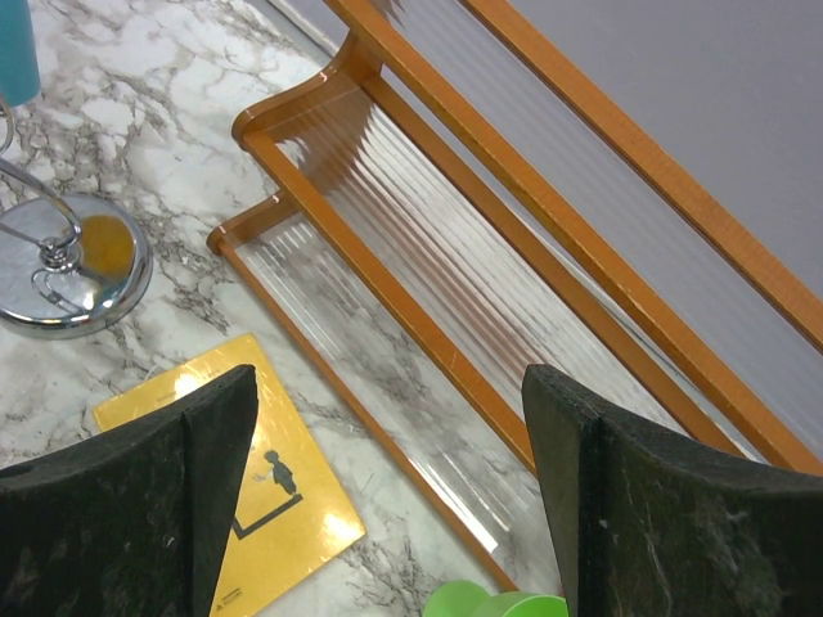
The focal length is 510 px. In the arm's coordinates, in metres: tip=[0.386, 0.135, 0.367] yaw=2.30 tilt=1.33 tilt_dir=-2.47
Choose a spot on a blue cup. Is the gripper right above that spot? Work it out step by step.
Blue cup: pixel (23, 64)
Going straight down, the gripper lands at: (308, 491)
Error right in the image ≈ -0.200 m
Error up in the image ≈ 0.216 m
Image right, in the arm's axes = (cos(yaw), sin(yaw)) = (cos(2.30), sin(2.30)) = (-0.666, 0.746)
Image up, in the arm's axes = (-sin(yaw), cos(yaw)) = (-0.746, -0.666)
Move = error right · image right + error up · image up = -0.200 · (-0.666, 0.746) + 0.216 · (-0.746, -0.666) = (-0.028, -0.293) m
Target = tip + move = (0.386, 0.135) + (-0.028, -0.293) = (0.358, -0.158) m
Distance to move = √((-0.028)² + (-0.293)²) = 0.294 m
Lined up (within 0.02 m)? 0.294 ≥ 0.02, so no
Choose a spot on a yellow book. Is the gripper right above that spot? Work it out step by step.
Yellow book: pixel (296, 519)
Going straight down, the gripper lands at: (308, 491)
Error right in the image ≈ -0.009 m
Error up in the image ≈ -0.023 m
Image right, in the arm's axes = (cos(yaw), sin(yaw)) = (cos(2.30), sin(2.30)) = (-0.666, 0.746)
Image up, in the arm's axes = (-sin(yaw), cos(yaw)) = (-0.746, -0.666)
Move = error right · image right + error up · image up = -0.009 · (-0.666, 0.746) + (-0.023) · (-0.746, -0.666) = (0.023, 0.009) m
Target = tip + move = (0.386, 0.135) + (0.023, 0.009) = (0.409, 0.144) m
Distance to move = √(0.023² + 0.009²) = 0.025 m
Lined up (within 0.02 m)? 0.025 ≥ 0.02, so no
